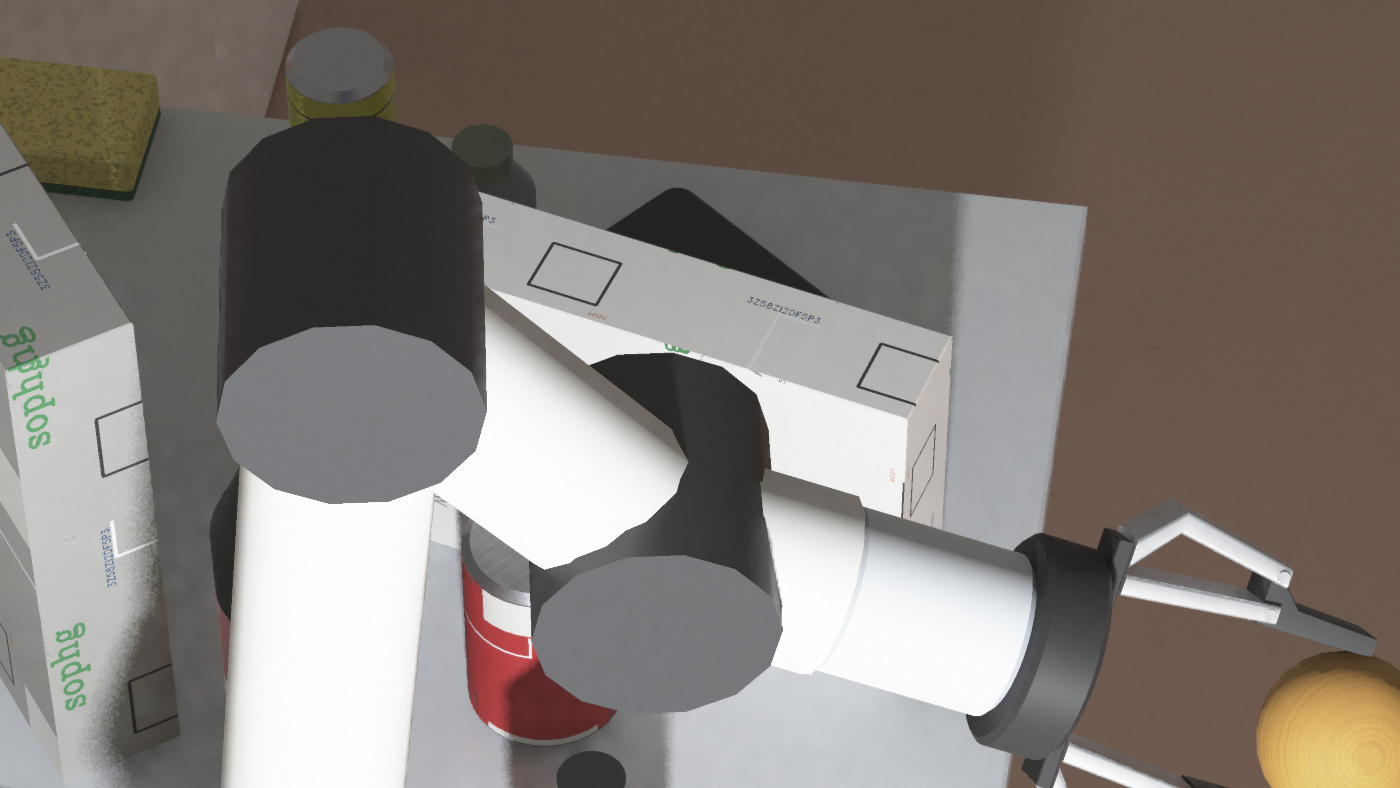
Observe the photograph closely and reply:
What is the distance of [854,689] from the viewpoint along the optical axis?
2466mm

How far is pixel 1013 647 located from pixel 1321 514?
1700 mm

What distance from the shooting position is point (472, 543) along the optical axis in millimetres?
2382

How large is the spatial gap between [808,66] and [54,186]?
1.27 m

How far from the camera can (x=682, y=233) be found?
265.6 cm

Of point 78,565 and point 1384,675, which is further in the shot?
point 78,565

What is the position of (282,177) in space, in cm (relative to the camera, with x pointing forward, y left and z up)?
(176.5, 14.1, 7.3)

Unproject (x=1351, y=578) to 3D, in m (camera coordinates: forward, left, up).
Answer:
(3.543, -0.442, -0.125)

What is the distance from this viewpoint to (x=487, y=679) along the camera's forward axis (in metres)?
2.42

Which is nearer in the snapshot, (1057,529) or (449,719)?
(449,719)

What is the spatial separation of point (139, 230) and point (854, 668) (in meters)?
0.85

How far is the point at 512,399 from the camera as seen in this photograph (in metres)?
1.79

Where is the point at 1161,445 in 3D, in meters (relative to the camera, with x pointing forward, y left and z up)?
(3.624, -0.320, -0.036)

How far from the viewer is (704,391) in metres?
1.90

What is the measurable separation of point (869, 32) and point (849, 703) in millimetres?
1500

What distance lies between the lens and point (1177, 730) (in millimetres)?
3454

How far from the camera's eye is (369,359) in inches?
67.85

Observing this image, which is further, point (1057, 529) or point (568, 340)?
point (1057, 529)

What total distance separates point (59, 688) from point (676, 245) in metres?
0.44

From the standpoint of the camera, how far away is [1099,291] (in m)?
3.72

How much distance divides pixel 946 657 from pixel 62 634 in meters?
0.58

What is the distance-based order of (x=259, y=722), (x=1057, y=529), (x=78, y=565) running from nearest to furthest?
(x=259, y=722) < (x=78, y=565) < (x=1057, y=529)

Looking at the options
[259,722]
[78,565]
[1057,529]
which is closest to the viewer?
[259,722]
